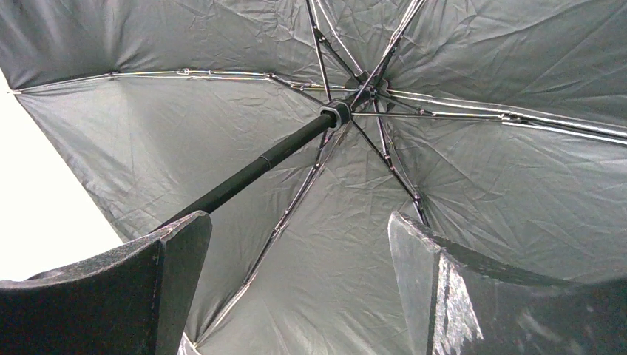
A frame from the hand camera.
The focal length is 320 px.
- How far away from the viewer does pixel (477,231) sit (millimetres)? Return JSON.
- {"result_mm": 267}
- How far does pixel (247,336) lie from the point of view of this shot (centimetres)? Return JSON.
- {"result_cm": 47.6}
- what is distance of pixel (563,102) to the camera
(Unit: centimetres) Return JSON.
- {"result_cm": 19.5}
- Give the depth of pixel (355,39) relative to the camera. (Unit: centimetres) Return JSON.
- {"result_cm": 25.7}
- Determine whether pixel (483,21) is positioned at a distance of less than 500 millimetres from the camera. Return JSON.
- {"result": true}
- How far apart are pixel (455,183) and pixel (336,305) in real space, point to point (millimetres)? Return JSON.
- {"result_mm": 222}
